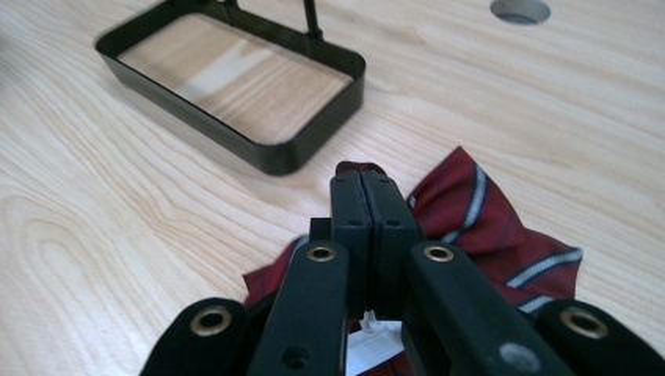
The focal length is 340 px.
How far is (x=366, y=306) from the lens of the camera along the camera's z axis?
87 millimetres

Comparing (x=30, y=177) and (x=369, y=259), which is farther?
(x=30, y=177)

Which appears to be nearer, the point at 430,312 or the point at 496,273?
the point at 430,312

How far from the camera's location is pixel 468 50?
270 millimetres

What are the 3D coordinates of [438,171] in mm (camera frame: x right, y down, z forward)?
(61, -9, 195)

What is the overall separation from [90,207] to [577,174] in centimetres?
29.5

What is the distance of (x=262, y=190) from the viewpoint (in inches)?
8.15

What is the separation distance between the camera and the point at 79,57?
0.303 m

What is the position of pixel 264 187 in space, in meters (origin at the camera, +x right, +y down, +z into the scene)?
(-0.041, 0.000, 0.208)

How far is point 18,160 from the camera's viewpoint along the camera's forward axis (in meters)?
0.235

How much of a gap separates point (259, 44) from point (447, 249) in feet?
0.836

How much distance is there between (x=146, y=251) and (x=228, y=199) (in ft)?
0.171

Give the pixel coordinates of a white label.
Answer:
(374, 345)

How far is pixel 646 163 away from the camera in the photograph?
0.202m

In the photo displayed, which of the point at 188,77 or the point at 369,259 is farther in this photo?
the point at 188,77

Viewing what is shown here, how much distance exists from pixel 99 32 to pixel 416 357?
0.394 metres

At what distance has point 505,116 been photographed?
229mm

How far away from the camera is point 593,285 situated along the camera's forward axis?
6.47 inches
